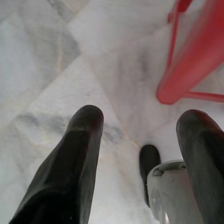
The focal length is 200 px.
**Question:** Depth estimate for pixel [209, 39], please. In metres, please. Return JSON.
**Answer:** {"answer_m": 0.275}

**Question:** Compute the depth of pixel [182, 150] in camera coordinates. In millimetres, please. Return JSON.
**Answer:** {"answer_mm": 95}

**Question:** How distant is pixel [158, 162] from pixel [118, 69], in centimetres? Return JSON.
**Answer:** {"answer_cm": 34.7}

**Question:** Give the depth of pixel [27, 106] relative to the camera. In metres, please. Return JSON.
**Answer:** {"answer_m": 0.732}

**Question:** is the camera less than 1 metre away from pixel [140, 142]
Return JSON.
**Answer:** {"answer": true}

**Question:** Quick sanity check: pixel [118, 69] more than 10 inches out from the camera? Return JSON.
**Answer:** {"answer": true}

